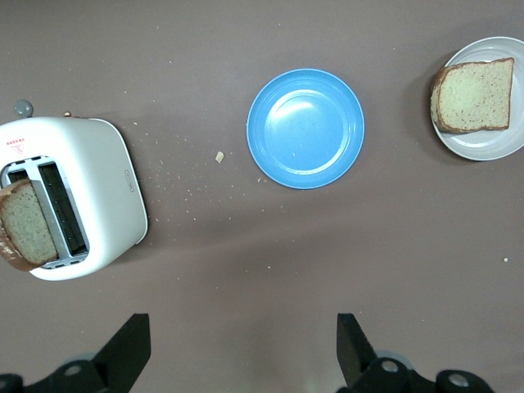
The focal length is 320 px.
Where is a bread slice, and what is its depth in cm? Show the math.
Pixel: (470, 92)
Edge pixels: (470, 62), (475, 130)
Size in pixels = √((475 - 470)² + (130 - 62)²) = 68 px
Actual size ≈ 10.9 cm
Distance = focal length × actual size / size in pixels = 320 × 10.9 / 68 = 51.3 cm
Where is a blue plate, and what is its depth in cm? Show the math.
Pixel: (306, 116)
Edge pixels: (305, 69), (305, 188)
Size in pixels = 188 - 69 = 119 px
Actual size ≈ 20.0 cm
Distance = focal length × actual size / size in pixels = 320 × 20.0 / 119 = 53.8 cm
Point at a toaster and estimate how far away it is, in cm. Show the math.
Pixel: (75, 160)
Edge pixels: (46, 117), (97, 270)
Size in pixels = √((97 - 46)² + (270 - 117)²) = 161 px
Actual size ≈ 21.3 cm
Distance = focal length × actual size / size in pixels = 320 × 21.3 / 161 = 42.3 cm
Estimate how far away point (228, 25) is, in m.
0.525
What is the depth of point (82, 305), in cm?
62.3
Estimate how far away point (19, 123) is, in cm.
40.1
